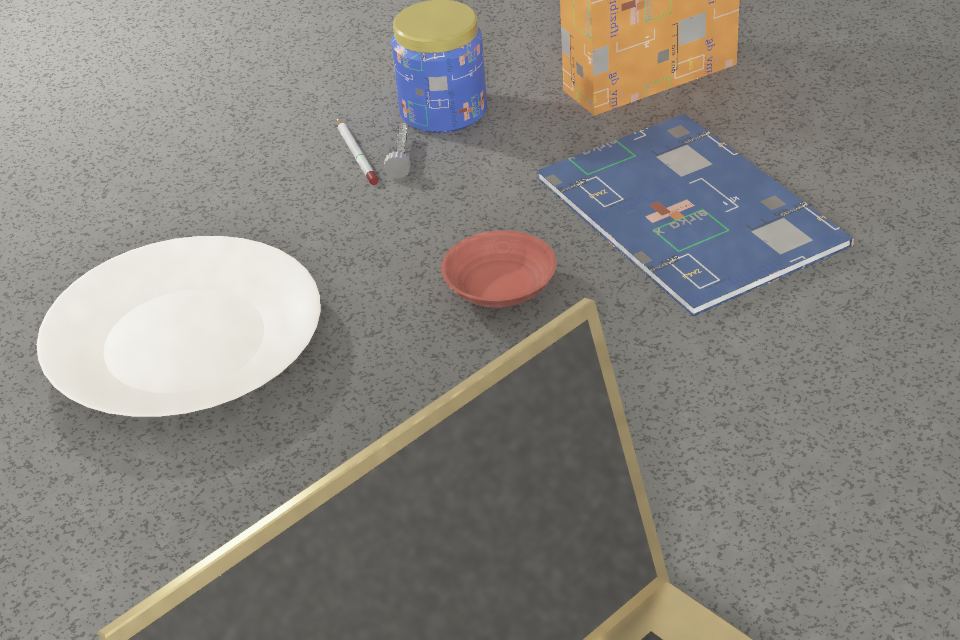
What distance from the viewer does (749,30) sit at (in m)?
1.58

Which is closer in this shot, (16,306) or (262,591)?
(262,591)

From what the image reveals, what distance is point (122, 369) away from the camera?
1224mm

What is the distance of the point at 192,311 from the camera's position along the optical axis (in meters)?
1.27

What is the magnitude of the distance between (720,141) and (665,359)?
0.965ft

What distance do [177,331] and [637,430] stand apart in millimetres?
384

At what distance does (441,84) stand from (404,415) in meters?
0.39

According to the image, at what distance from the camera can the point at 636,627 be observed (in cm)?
98.3

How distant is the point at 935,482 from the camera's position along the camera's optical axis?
3.537 ft

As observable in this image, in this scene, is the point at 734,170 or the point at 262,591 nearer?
the point at 262,591

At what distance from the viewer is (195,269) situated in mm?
1308

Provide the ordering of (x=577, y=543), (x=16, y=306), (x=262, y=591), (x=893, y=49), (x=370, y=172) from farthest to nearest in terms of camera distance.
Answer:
(x=893, y=49) → (x=370, y=172) → (x=16, y=306) → (x=577, y=543) → (x=262, y=591)

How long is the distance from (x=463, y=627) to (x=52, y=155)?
78.0 centimetres

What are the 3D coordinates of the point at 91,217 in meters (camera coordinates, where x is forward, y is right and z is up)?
(1.397, -0.348, 0.092)

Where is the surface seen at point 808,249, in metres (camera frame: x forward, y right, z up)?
(1.276, 0.269, 0.058)

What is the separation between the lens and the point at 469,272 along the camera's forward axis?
1287 millimetres

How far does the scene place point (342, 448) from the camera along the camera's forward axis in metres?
1.14
